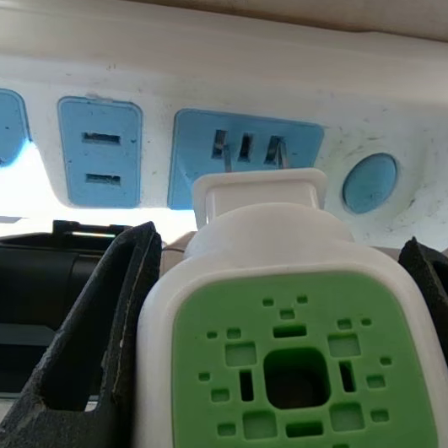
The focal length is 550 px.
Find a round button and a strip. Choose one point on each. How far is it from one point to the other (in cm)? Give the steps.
Round button: pixel (369, 182), depth ≈ 18.1 cm
Strip: pixel (149, 94), depth ≈ 15.3 cm
Difference across the image ≈ 7.2 cm
Depth difference = 18.1 - 15.3 = 2.8 cm
Distance = √(difference across the image² + depth difference²) = √(7.2² + 2.8²) = 7.7 cm
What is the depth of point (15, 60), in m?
0.143
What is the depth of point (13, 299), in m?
0.391
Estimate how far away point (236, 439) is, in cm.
8.3
